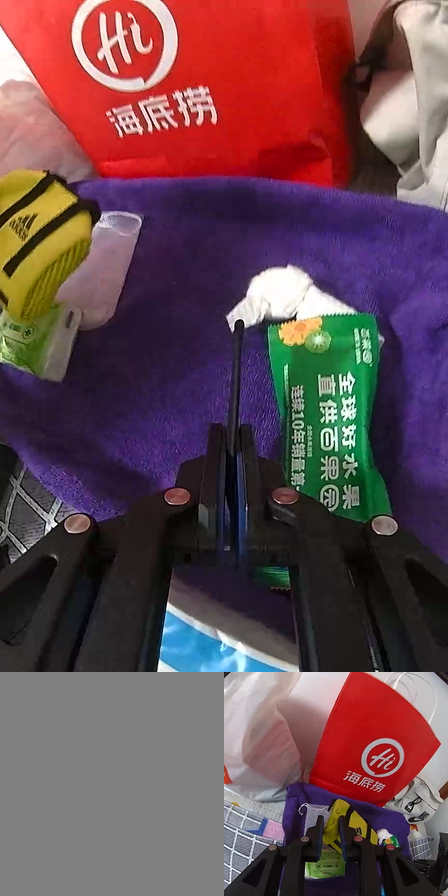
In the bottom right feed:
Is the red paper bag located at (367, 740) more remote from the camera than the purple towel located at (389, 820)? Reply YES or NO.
NO
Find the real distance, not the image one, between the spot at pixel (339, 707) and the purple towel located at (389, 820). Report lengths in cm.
roughly 31.2 cm
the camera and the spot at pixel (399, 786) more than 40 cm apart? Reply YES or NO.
NO
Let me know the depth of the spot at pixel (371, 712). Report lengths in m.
roughly 0.121 m
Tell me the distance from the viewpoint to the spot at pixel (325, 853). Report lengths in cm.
roughly 14.4 cm
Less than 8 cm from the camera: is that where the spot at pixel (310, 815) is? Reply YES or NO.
NO
